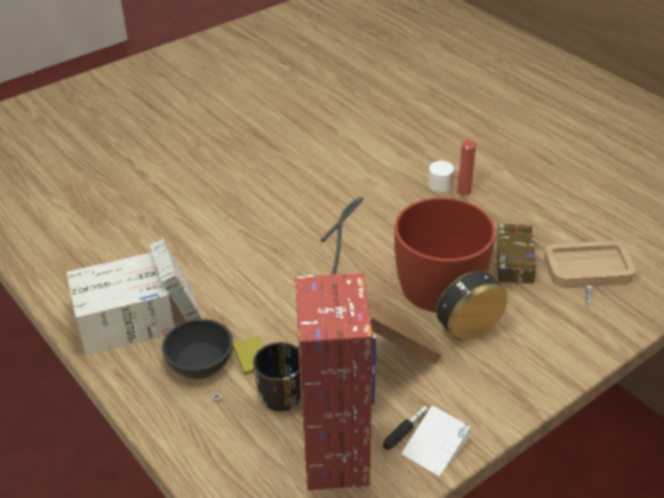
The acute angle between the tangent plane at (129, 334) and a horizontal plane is 90 degrees.
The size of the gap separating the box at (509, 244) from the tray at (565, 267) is 1.6 cm.
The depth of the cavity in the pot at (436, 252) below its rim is 9.6 cm.
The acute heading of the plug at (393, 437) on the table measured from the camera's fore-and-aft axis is 42 degrees.
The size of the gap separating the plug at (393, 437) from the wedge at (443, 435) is 0.6 cm.
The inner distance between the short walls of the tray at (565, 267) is 9.1 cm.
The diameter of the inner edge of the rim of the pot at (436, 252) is 11.7 cm.
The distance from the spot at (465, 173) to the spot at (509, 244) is 14.6 cm.
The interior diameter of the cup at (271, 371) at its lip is 5.3 cm.
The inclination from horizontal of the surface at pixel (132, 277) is 0 degrees.
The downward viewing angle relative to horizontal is 40 degrees.
